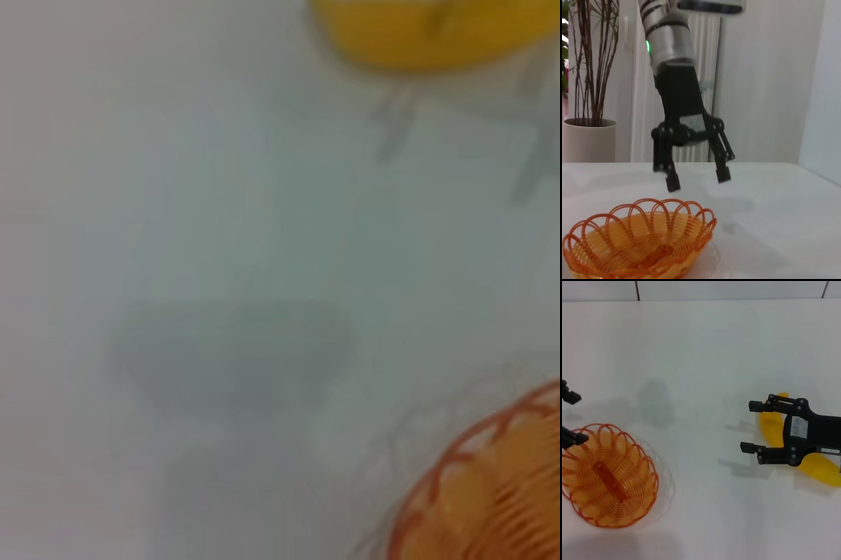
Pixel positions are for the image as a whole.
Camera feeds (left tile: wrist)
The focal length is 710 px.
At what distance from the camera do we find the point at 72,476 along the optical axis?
1.002 feet

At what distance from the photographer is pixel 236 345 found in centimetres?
33.2

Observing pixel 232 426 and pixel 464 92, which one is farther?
pixel 464 92

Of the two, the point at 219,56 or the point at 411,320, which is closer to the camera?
the point at 411,320

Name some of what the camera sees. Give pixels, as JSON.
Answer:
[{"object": "banana", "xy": [448, 25]}, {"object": "basket", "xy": [540, 479]}]

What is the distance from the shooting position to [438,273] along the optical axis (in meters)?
0.342

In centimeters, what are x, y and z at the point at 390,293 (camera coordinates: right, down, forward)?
(5.2, 0.6, 33.8)

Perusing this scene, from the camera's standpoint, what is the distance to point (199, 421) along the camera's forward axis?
314 millimetres

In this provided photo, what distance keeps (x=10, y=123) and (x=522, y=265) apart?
0.977 feet

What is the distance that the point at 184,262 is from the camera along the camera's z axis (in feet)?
1.177

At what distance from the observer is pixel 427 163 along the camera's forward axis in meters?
0.376

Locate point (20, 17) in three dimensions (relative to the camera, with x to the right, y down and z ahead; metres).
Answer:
(-0.171, -0.173, 0.470)

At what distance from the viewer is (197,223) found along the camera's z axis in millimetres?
371

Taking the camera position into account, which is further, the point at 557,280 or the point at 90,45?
the point at 90,45

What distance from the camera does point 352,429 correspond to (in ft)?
1.003

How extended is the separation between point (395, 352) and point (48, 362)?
16.2cm

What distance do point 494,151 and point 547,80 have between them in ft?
0.208

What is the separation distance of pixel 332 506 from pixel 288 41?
0.281 m
